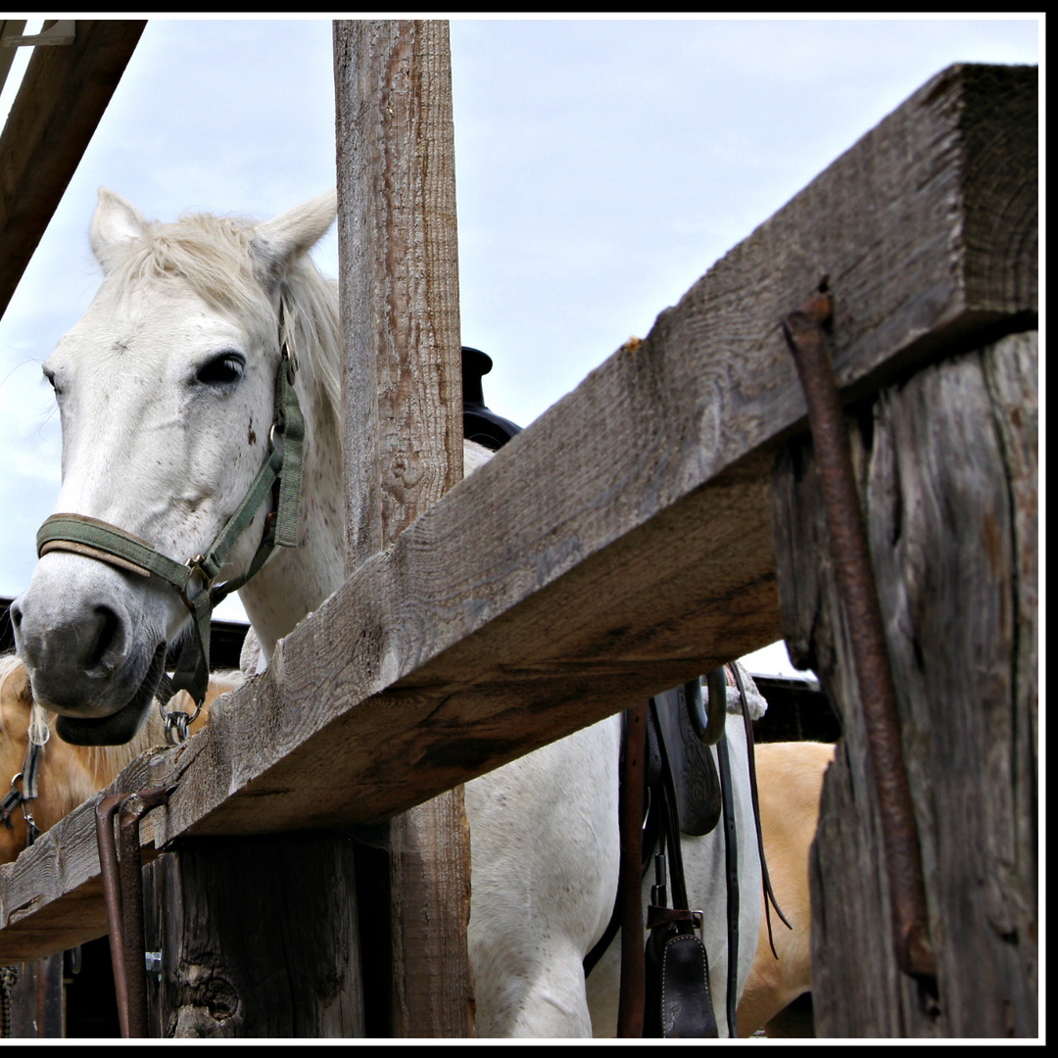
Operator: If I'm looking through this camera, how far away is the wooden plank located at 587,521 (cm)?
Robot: 179.3 centimetres
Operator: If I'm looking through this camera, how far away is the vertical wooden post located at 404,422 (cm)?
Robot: 259.8 centimetres
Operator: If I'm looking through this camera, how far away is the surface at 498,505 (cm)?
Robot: 189.7 centimetres
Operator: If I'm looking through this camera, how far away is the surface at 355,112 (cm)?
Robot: 272.4 centimetres
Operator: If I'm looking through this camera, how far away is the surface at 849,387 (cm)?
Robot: 163.8 centimetres
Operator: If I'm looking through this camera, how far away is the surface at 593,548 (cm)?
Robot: 178.2 centimetres
